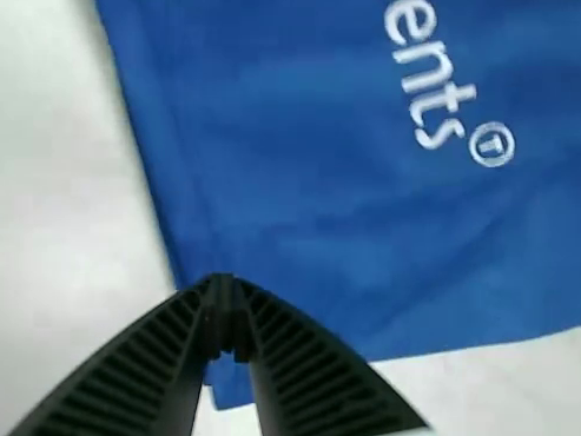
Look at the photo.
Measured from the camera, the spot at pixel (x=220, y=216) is 0.172 meters away.
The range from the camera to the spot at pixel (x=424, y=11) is 0.156 meters.
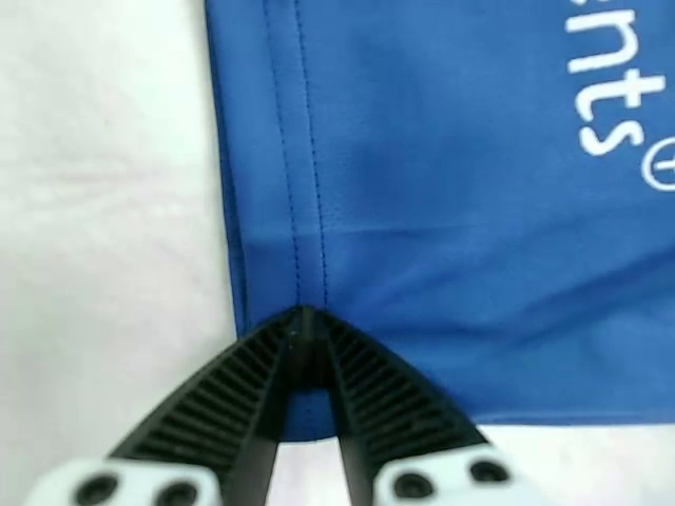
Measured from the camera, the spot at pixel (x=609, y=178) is 0.114 meters away.
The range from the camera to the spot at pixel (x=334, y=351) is 0.105 meters.
